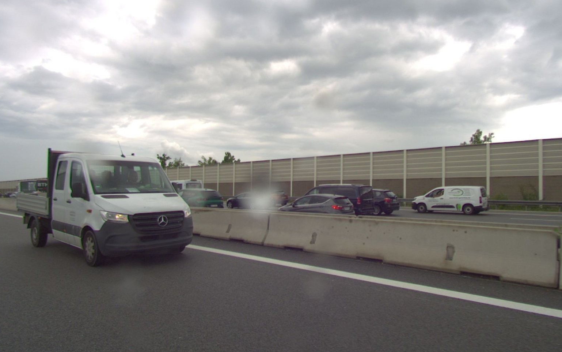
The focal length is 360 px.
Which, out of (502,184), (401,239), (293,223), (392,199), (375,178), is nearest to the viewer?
(401,239)

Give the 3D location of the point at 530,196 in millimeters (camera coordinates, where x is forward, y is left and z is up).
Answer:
(30608, -21346, -1727)

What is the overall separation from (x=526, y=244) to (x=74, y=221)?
30.2 feet

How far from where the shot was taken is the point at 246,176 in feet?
182

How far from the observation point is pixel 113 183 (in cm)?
1104

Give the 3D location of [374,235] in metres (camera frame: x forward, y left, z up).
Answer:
(7.23, -1.88, -1.16)

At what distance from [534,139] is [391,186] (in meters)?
13.6

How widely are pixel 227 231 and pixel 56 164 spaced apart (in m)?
4.79

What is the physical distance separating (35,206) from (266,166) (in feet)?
143

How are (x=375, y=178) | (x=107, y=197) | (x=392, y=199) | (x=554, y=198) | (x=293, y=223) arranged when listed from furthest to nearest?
(x=375, y=178) > (x=554, y=198) > (x=392, y=199) > (x=107, y=197) > (x=293, y=223)

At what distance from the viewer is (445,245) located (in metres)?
6.27

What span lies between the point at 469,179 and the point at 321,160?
17655 millimetres

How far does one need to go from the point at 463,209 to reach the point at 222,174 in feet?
139

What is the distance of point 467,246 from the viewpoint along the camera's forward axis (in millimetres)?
6036

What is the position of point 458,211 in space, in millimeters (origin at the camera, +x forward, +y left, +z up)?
(22914, -11301, -2206)

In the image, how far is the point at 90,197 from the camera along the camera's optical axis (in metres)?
9.19

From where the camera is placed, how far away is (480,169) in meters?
33.6

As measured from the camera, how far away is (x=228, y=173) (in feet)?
192

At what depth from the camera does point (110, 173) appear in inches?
416

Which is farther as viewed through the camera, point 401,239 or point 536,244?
point 401,239

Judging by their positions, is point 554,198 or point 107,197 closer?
point 107,197

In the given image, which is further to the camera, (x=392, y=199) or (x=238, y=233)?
(x=392, y=199)

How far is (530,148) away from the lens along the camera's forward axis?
31.0 metres
